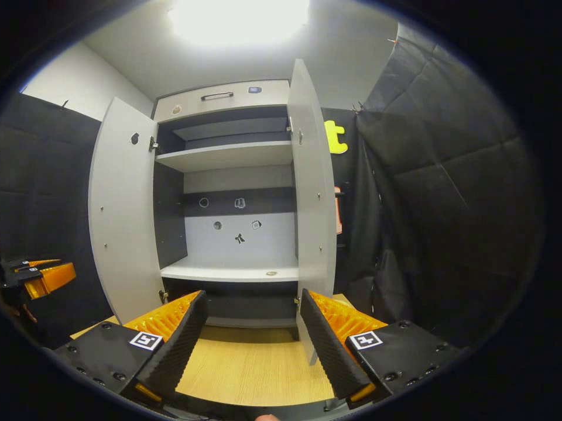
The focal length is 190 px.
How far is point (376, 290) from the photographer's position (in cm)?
34.9

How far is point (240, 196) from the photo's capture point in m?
0.30

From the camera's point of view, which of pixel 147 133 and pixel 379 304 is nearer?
pixel 147 133

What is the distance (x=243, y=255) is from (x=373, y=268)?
288 mm

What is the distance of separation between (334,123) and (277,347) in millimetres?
516

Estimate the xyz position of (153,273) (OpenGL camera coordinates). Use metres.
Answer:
(-0.159, -0.091, -0.185)

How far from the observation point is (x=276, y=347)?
0.612ft

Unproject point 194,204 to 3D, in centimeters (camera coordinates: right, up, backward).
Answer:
(-14.6, 1.2, -29.3)

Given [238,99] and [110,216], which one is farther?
[238,99]

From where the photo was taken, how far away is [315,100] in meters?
0.10

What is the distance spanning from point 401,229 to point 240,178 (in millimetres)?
312

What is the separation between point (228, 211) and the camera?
297 millimetres

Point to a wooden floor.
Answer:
[247,362]

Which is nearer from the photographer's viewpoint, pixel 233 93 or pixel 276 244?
pixel 233 93

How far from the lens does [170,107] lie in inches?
7.18

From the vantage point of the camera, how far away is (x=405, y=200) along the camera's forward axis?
0.28m

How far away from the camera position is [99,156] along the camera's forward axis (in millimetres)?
105

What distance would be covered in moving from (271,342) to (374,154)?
0.43 meters
